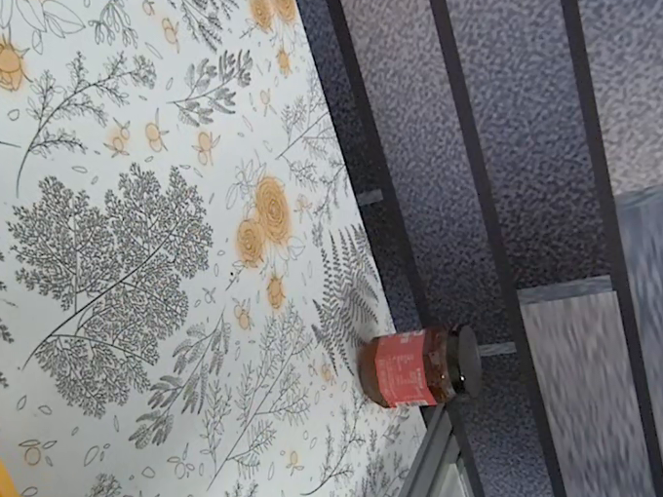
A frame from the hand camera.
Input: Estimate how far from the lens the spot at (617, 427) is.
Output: 25.6 inches
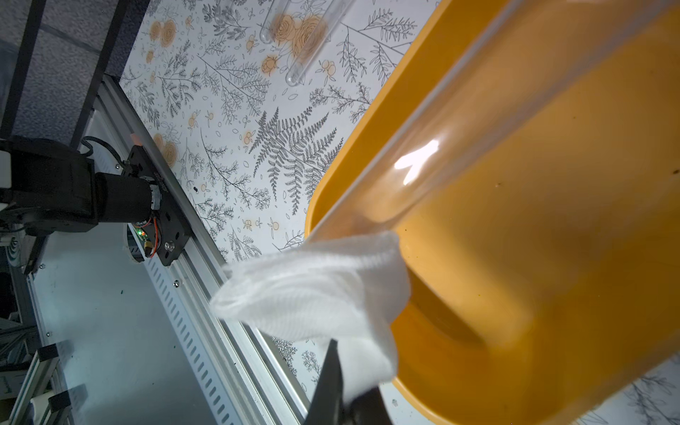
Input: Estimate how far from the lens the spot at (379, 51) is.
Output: 8.5 inches
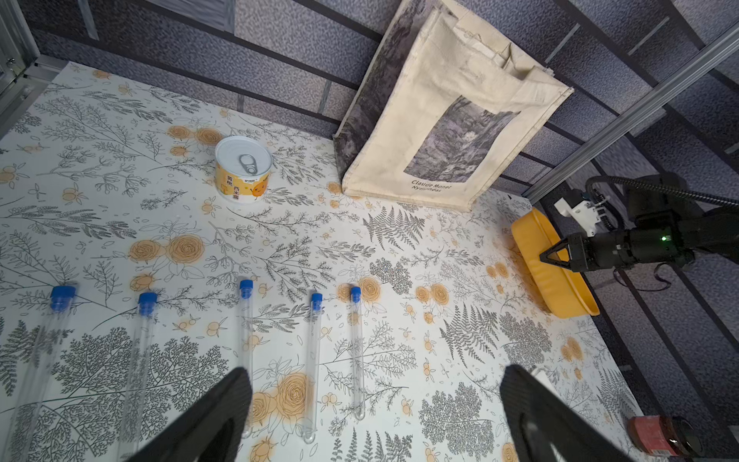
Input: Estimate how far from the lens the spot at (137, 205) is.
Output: 13.3 inches
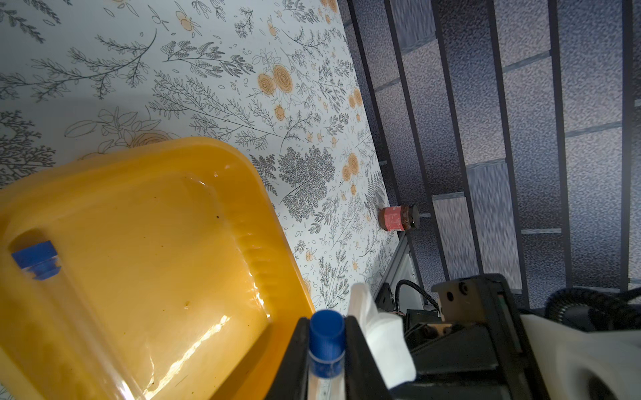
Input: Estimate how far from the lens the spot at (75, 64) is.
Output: 6.6 inches
